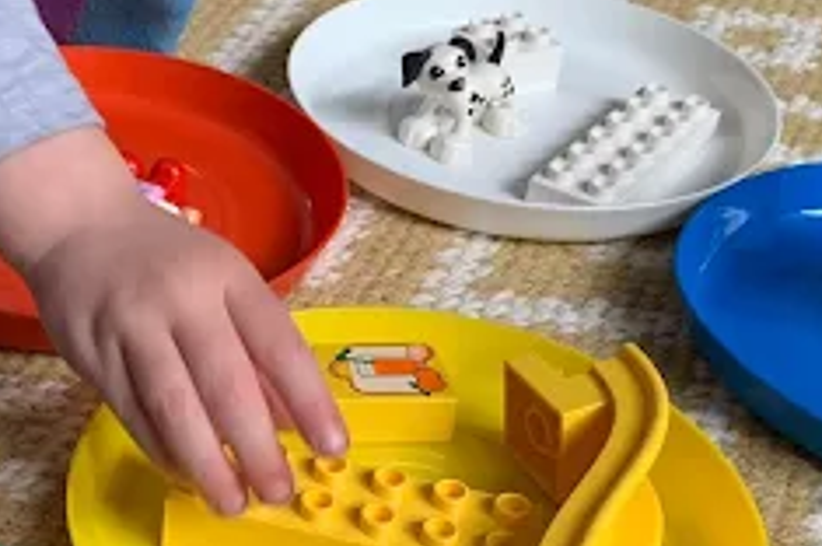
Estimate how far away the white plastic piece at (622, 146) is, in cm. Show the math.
Opposite edges: (525, 196), (719, 114)
True span ≈ 9.0 cm
Apparent span = sqrt((719 - 525)^2 + (196 - 114)^2) = 211 px
Focal length ≈ 1770 px
Depth = focal length * true span / apparent span = 1770 * 9.0 / 211 = 75.5 cm
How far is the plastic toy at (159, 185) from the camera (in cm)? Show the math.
Opposite edges: (125, 155), (202, 222)
True span ≈ 4.1 cm
Apparent span = sqrt((202 - 125)^2 + (222 - 155)^2) = 102 px
Depth = focal length * true span / apparent span = 1770 * 4.1 / 102 = 71.1 cm
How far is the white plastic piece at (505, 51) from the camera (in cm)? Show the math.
Opposite edges: (478, 20), (555, 89)
True span ≈ 4.7 cm
Apparent span = sqrt((555 - 478)^2 + (89 - 20)^2) = 103 px
Depth = focal length * true span / apparent span = 1770 * 4.7 / 103 = 80.8 cm
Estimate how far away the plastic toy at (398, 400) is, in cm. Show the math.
Opposite edges: (334, 394), (452, 395)
True span ≈ 3.9 cm
Apparent span = sqrt((452 - 334)^2 + (395 - 394)^2) = 118 px
Depth = focal length * true span / apparent span = 1770 * 3.9 / 118 = 58.5 cm
